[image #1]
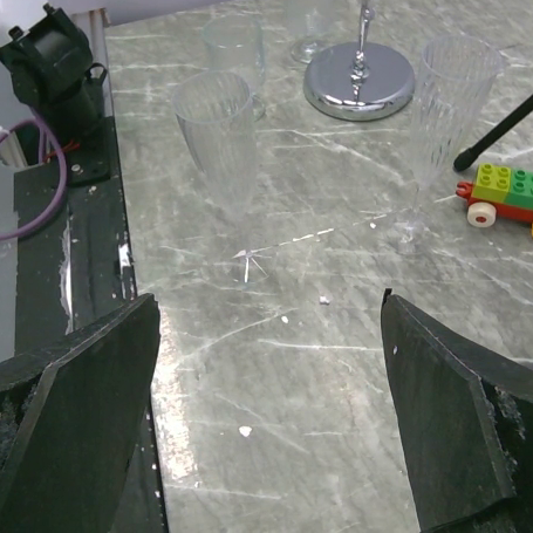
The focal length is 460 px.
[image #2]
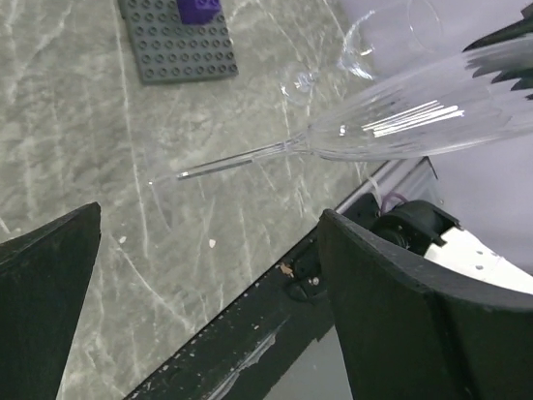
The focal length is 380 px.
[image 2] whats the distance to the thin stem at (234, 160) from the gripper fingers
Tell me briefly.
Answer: Around 32.7 centimetres, I'd say.
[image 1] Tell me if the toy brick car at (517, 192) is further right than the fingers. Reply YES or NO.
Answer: YES
